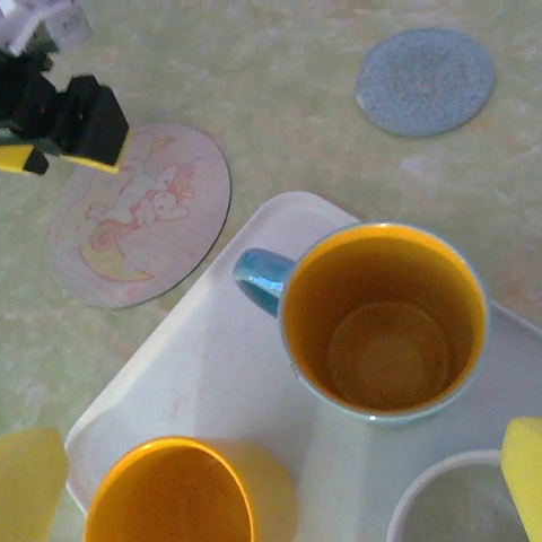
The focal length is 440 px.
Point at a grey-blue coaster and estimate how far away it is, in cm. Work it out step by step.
Position in the image: (426, 79)
Edge pixels: (357, 82), (494, 82)
Apparent size = 494 - 357 = 137 px
Real size: about 10.5 cm
Depth = focal length * real size / apparent size = 440 * 10.5 / 137 = 33.7 cm
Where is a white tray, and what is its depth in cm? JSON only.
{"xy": [210, 375], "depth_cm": 31.0}
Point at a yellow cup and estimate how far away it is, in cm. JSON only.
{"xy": [177, 488], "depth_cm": 26.4}
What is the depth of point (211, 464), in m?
0.274
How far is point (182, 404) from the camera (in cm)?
30.7
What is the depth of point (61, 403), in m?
0.336
